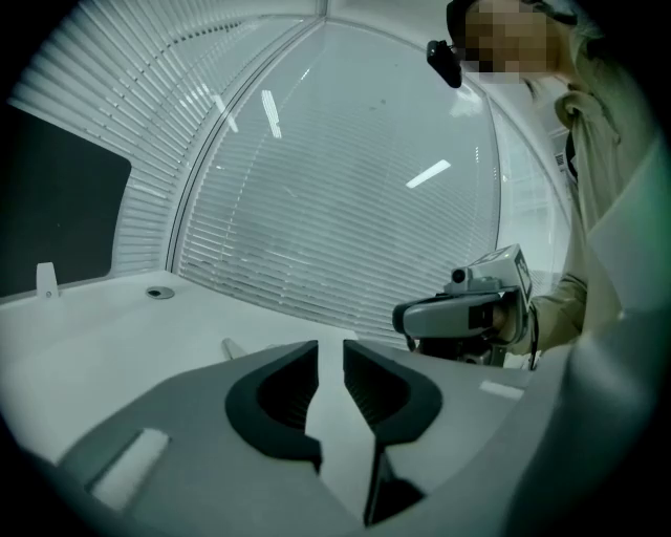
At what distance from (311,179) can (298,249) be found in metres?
0.214

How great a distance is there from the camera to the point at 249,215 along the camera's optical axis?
424mm

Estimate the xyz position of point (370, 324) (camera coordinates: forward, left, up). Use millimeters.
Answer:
(498, -115, -189)

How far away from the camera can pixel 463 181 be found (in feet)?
1.650

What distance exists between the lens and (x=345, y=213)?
1.498ft

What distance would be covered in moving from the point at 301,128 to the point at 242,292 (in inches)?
22.11

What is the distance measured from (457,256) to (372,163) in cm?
46.4

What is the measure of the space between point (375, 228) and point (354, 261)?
123 millimetres

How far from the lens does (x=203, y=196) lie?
396 mm

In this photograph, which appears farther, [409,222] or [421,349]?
[409,222]

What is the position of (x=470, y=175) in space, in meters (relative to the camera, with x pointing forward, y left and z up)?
(0.506, -0.584, 0.400)

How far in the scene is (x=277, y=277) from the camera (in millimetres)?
451

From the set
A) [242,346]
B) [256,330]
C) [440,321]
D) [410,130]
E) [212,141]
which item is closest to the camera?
[440,321]

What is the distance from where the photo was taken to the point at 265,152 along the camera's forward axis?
41.1 centimetres

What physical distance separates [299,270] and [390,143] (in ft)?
1.753

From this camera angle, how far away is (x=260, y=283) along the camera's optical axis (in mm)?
446

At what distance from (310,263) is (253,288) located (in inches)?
7.58

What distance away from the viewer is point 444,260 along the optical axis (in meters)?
0.514

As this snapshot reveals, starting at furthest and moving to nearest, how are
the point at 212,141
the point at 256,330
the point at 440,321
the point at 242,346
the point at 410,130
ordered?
the point at 410,130 > the point at 212,141 > the point at 256,330 > the point at 242,346 > the point at 440,321

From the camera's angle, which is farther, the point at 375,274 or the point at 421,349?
the point at 375,274

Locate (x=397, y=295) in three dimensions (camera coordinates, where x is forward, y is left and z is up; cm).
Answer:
(50.1, -20.6, -9.2)

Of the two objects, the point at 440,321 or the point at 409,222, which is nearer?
the point at 440,321

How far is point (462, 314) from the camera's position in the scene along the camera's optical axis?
10.2cm
